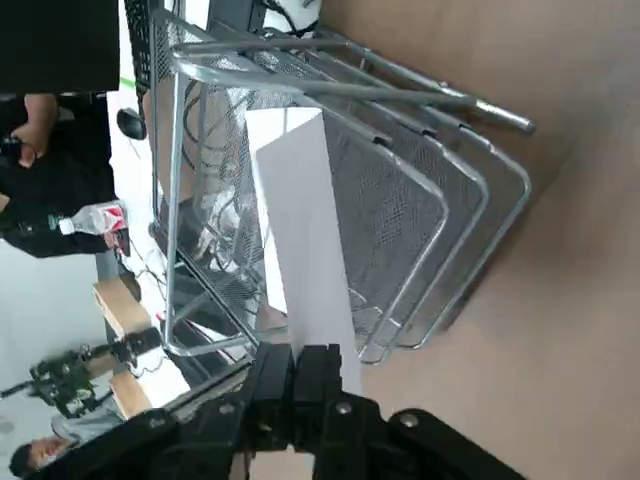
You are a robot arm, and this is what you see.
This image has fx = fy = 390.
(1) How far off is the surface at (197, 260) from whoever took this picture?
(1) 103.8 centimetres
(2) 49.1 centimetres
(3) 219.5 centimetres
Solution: (2) 49.1 centimetres
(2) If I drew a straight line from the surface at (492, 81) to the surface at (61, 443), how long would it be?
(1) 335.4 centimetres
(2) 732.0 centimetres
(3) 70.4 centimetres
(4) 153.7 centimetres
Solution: (1) 335.4 centimetres
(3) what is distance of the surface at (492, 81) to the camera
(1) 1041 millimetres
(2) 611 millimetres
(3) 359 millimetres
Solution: (3) 359 millimetres
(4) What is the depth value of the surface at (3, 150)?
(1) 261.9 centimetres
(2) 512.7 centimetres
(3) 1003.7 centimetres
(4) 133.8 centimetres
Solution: (4) 133.8 centimetres
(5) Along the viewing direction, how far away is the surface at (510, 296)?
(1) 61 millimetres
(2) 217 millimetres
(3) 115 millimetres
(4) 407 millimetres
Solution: (4) 407 millimetres
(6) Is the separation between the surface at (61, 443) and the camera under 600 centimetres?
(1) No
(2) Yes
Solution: (2) Yes
